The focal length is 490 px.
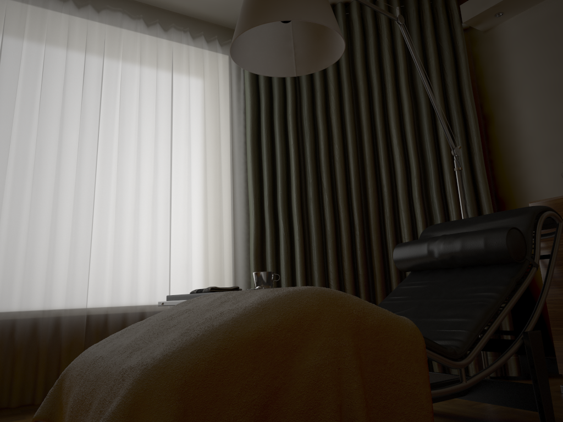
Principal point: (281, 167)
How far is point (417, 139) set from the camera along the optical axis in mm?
3166

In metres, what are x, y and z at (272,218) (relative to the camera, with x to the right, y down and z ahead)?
(-0.06, 0.33, 3.14)

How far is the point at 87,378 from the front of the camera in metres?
1.17

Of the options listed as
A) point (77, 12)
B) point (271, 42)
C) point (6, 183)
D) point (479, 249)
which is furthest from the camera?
point (77, 12)

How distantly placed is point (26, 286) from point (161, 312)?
1.34m

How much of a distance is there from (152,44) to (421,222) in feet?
6.79

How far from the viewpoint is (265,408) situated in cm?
104

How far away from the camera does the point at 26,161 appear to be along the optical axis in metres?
2.60

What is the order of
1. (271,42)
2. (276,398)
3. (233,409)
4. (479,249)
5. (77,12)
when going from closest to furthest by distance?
(233,409) → (276,398) → (479,249) → (271,42) → (77,12)

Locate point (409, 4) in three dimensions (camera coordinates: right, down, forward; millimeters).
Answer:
(878, -1122, 3336)

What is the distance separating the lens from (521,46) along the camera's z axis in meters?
3.06

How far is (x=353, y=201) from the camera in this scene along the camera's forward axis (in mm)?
3086

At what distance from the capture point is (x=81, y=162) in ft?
9.00

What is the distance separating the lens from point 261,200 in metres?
3.24

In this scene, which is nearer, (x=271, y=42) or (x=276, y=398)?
(x=276, y=398)

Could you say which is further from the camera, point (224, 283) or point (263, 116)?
point (263, 116)

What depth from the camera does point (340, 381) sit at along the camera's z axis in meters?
1.14

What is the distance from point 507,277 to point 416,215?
4.24 feet

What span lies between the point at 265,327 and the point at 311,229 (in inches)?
78.3

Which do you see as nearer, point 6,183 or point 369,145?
point 6,183

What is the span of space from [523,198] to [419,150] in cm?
67

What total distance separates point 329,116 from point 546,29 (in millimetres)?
1416

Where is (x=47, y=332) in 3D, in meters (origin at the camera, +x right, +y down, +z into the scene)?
(-1.18, 0.83, 2.44)
